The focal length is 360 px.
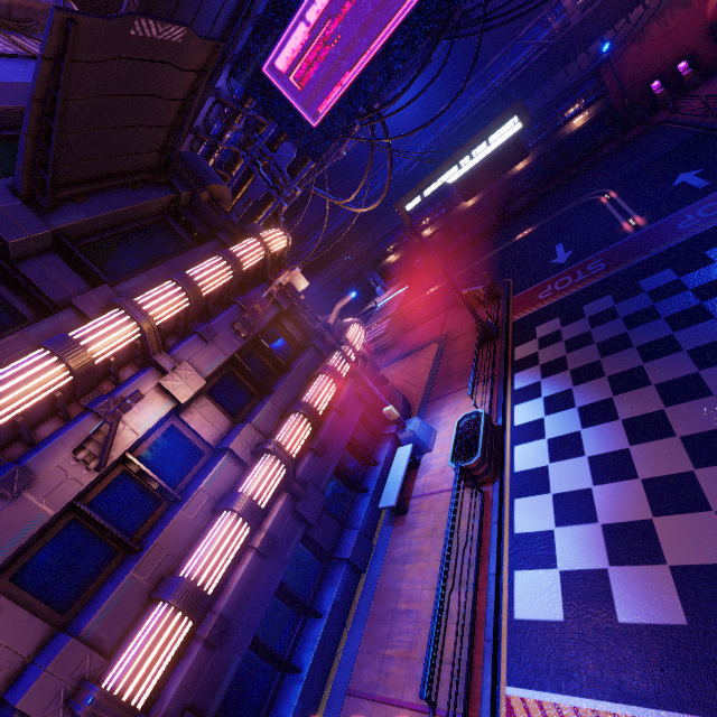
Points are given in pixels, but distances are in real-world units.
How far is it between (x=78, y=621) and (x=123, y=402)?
4.42 meters

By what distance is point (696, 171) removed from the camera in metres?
16.1

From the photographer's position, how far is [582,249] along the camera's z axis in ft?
57.9

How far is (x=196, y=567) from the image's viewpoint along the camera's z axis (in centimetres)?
680

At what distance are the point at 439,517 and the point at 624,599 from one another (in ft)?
15.0

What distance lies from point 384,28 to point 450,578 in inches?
659

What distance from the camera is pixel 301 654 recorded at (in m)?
8.61

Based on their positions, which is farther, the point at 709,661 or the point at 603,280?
the point at 603,280

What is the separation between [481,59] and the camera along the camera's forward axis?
43.7m

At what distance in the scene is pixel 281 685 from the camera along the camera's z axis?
8242 millimetres

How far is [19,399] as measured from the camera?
5.97 meters

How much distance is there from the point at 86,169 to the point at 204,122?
9344mm

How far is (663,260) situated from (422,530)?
12538mm

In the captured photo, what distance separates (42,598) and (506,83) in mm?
37933

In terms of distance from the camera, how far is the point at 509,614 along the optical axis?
7.20m

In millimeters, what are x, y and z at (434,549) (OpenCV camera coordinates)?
(1979, 4999, 9383)

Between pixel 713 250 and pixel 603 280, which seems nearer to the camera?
pixel 713 250

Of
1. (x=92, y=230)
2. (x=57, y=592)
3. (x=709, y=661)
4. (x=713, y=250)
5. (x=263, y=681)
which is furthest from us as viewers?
(x=713, y=250)

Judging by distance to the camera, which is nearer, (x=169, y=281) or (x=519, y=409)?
(x=169, y=281)

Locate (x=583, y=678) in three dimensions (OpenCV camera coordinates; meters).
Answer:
(3.61, 5.15, 5.77)

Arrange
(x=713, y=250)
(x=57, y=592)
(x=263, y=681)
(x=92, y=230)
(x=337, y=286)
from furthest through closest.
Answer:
(x=337, y=286)
(x=713, y=250)
(x=92, y=230)
(x=263, y=681)
(x=57, y=592)

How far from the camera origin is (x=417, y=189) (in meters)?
13.9

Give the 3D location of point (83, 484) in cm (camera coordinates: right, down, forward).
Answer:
(-516, 237, 673)
